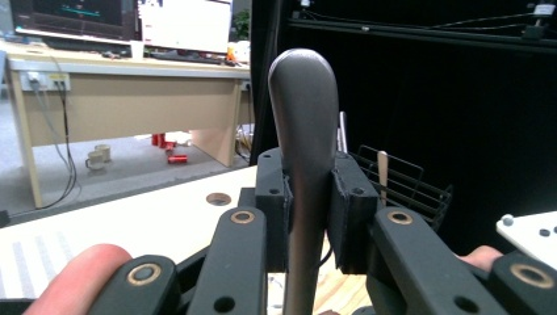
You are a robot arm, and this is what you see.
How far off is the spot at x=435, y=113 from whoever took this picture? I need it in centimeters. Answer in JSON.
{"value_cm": 110.4}
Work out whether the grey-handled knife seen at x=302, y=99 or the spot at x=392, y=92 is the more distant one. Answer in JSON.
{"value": "spot at x=392, y=92"}
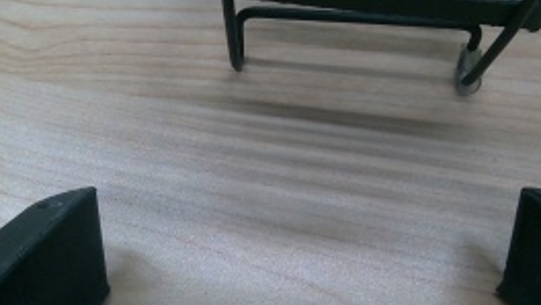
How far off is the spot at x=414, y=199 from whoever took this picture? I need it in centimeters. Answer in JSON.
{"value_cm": 10.7}
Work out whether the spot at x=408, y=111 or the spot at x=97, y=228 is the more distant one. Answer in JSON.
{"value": "spot at x=408, y=111"}
